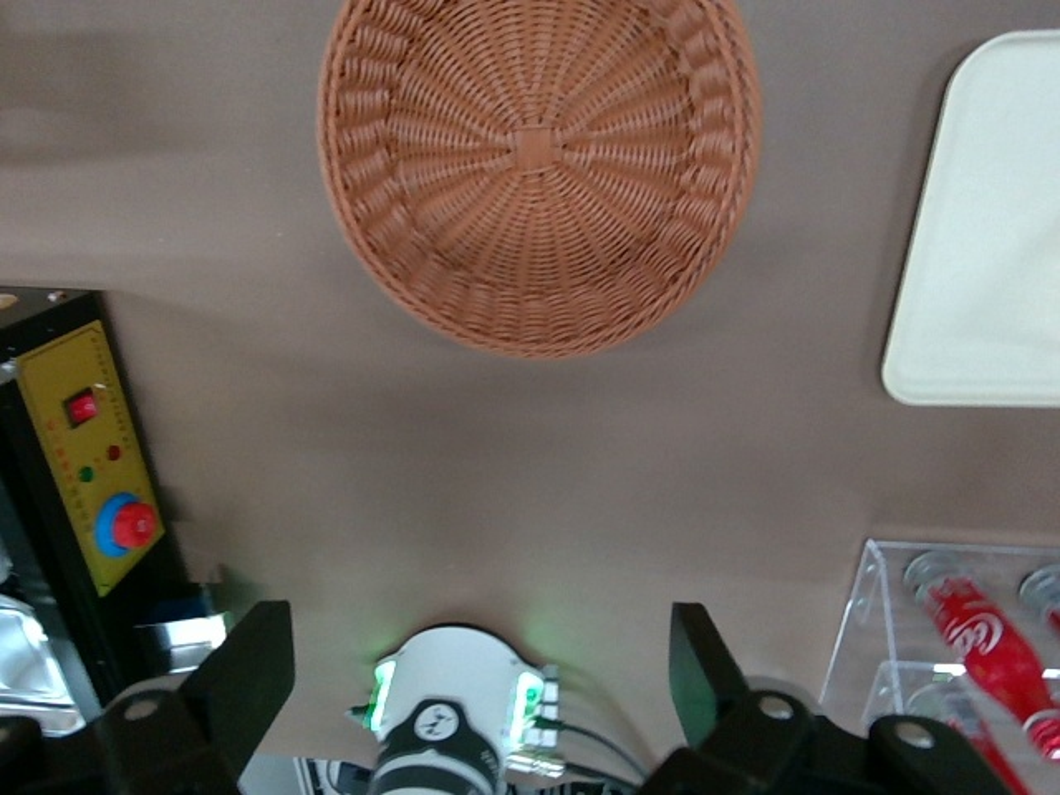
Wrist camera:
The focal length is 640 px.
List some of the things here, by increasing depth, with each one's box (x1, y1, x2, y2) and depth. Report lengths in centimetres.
- brown wicker basket: [320, 0, 760, 358]; 47.1 cm
- red soda bottle: [904, 552, 1060, 762]; 49.3 cm
- white plastic tray: [883, 31, 1060, 407]; 49.7 cm
- black and yellow machine: [0, 287, 189, 719]; 55.2 cm
- clear plastic container: [822, 540, 1060, 795]; 65.4 cm

